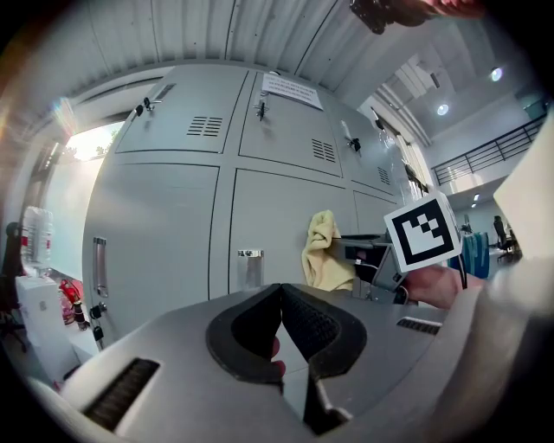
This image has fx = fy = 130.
Pixel column 351, row 255 or the cloth at pixel column 325, row 256: which one is farther away from the camera?
A) pixel column 351, row 255
B) the cloth at pixel column 325, row 256
-> B
How much extra distance from the camera does pixel column 276, row 176 have compared with pixel column 190, row 218?
A) 3.5 inches
B) 2.4 inches
-> B
Estimate how far from the lens pixel column 341, row 224 is.
A) 21.3 inches
B) 10.9 inches
-> B
Depth estimate for pixel column 383, row 258, please.
A) 2.8 inches
B) 1.7 inches
C) 4.8 inches
D) 1.0 inches
-> C
What's the camera's distance to pixel column 280, row 166?
A) 10.0 inches
B) 17.2 inches
-> A
how far away is pixel column 363, row 163 from the camera in this shot
A) 27.8 inches
B) 7.3 inches
C) 14.2 inches
-> C
